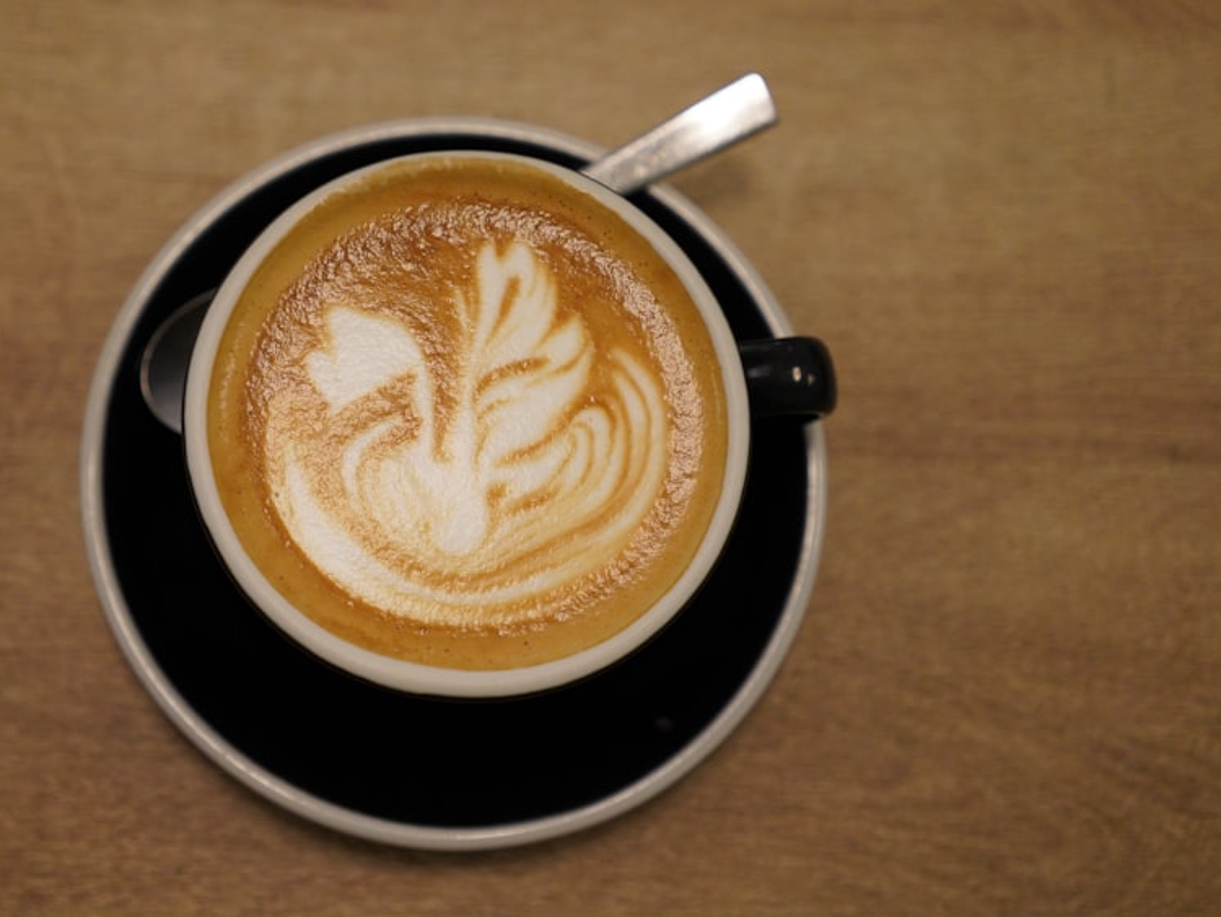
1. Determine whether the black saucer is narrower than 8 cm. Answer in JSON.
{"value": false}
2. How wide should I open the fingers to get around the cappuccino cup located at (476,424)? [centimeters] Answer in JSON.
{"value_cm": 9.9}
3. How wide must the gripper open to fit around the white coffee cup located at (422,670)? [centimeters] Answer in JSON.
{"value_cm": 9.7}
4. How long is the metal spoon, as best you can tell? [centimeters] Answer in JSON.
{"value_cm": 14.3}
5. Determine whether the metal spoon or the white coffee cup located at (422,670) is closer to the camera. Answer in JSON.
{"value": "white coffee cup"}
